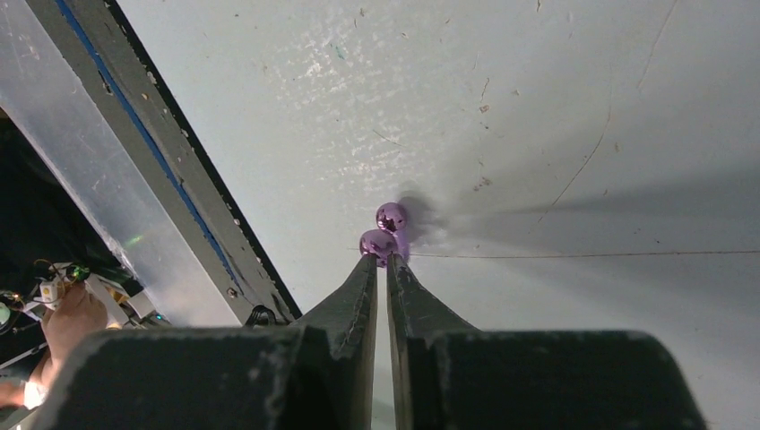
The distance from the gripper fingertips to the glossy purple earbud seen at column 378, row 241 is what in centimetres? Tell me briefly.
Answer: The glossy purple earbud seen at column 378, row 241 sits 0.8cm from the gripper's fingertips.
